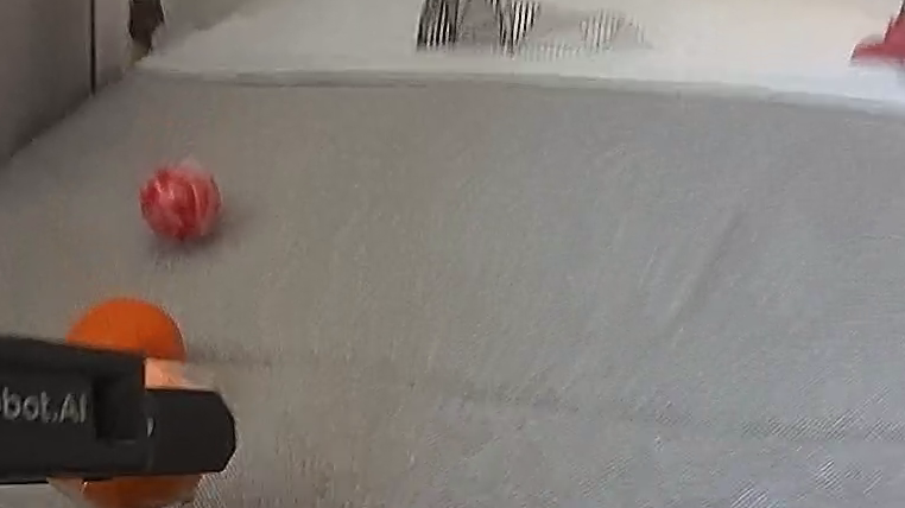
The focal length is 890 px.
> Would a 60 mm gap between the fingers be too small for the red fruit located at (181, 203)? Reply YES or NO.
NO
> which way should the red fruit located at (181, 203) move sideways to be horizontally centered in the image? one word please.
right
